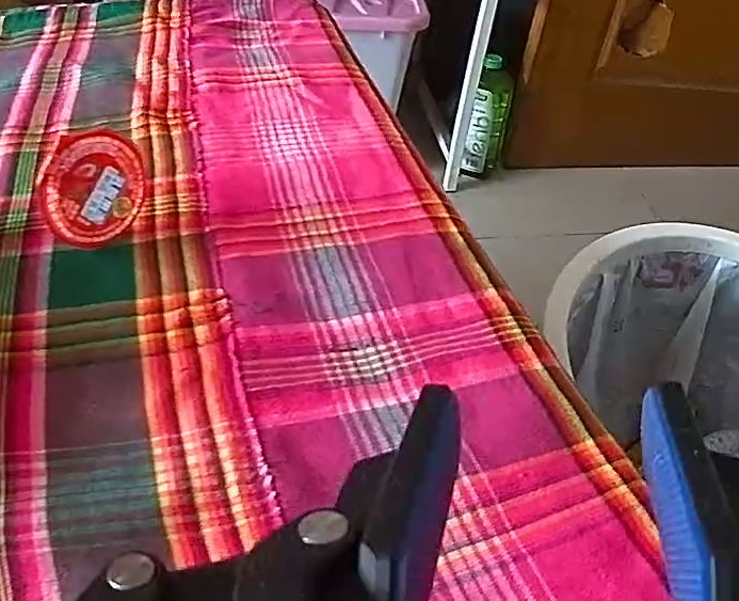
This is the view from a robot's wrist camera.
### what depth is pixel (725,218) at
The range from the camera to pixel (725,218) is 1.233 m.

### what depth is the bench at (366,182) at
The range from the camera to the bench at (366,182) is 0.301 m.

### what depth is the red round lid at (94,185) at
The range from the camera to the red round lid at (94,185) is 0.243 m.

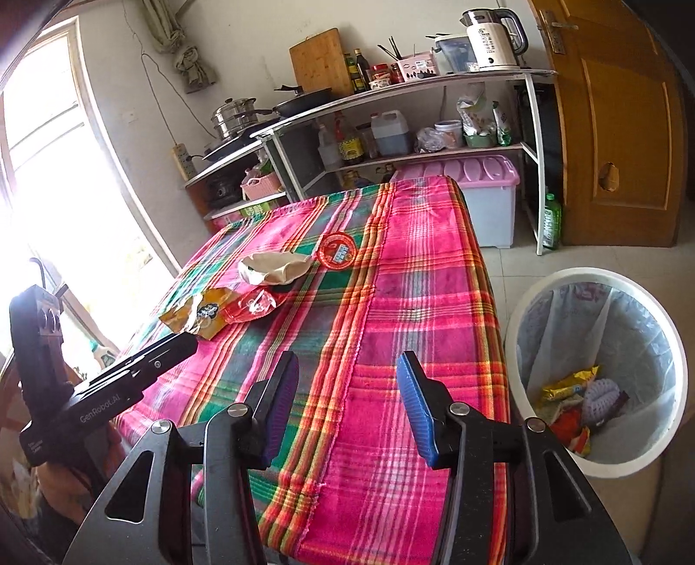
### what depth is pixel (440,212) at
The range from the camera to pixel (440,212) is 0.347 m.

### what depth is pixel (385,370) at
The range from the camera to pixel (385,370) is 0.197 m.

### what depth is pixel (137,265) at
The range from the camera to pixel (137,265) is 2.756 m.

